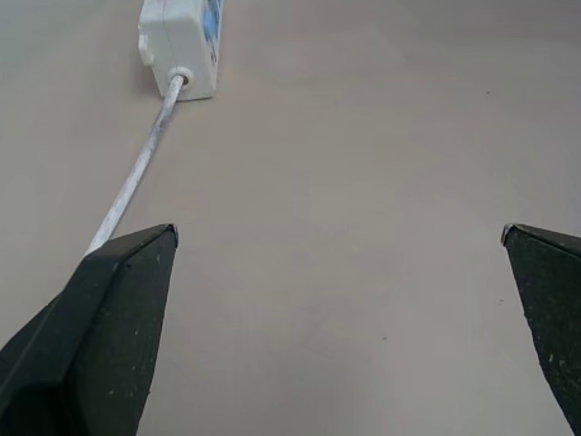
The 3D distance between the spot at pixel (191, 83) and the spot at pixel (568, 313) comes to 23.6 centimetres.
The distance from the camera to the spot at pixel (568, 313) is 8.0 centimetres.
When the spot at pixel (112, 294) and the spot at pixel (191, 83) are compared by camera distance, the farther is the spot at pixel (191, 83).
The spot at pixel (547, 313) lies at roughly 8.6 centimetres from the camera.
